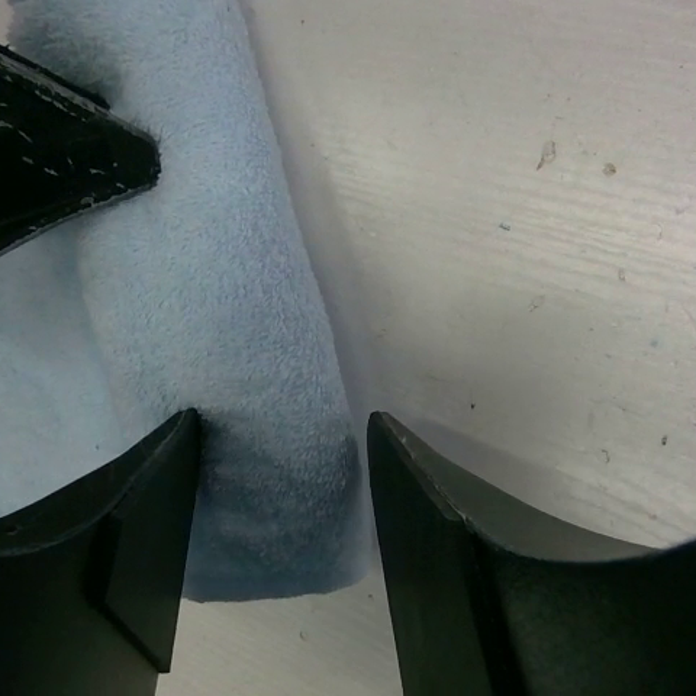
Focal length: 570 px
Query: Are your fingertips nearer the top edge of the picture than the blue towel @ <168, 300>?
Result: no
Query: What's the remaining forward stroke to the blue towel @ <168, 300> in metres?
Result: 0.022 metres
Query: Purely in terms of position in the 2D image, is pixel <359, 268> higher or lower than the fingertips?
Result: higher
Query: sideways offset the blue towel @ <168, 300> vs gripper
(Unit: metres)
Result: left by 0.029 metres
